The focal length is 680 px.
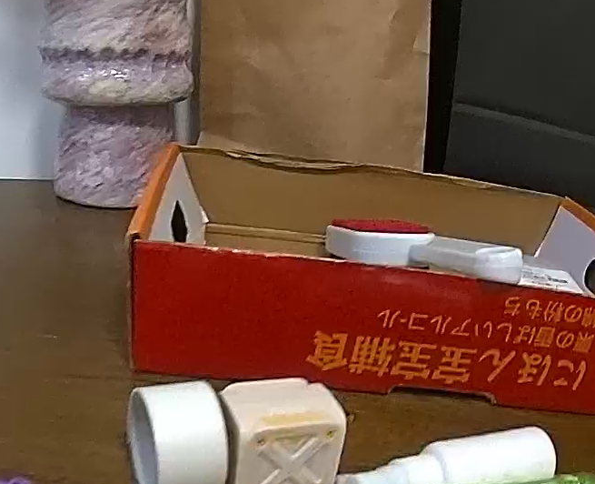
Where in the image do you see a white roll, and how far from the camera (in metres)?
[177, 443], 0.222 metres

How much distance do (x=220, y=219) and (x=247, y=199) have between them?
0.027 m

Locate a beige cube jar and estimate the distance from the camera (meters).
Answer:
(283, 446), 0.239 meters

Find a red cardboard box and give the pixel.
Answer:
[409,346]

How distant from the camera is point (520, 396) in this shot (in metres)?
0.349

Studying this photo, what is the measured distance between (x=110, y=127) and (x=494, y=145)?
1.072ft

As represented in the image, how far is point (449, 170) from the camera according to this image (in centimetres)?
57.5

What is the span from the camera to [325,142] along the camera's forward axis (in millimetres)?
603

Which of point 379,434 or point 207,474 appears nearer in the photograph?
point 207,474

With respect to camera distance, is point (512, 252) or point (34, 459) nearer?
point (34, 459)

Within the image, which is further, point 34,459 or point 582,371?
point 582,371

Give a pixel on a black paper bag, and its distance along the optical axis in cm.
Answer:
[572, 59], 55.1 cm

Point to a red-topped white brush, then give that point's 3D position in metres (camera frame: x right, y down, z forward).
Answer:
[404,241], at (0.066, -0.002, 0.414)

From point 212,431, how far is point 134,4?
0.400 metres

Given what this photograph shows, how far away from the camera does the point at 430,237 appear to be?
41.9 centimetres

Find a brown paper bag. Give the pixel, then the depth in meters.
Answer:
(313, 50), 0.589 meters

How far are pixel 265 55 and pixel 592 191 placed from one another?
315 mm

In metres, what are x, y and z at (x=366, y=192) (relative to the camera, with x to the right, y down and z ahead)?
(0.056, -0.040, 0.541)

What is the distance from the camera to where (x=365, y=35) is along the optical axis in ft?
1.915

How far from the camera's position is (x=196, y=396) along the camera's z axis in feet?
0.778

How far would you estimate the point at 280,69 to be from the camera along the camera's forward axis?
596mm

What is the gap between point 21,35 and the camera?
2.088 ft

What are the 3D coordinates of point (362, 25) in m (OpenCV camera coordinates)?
(0.065, -0.191, 0.582)
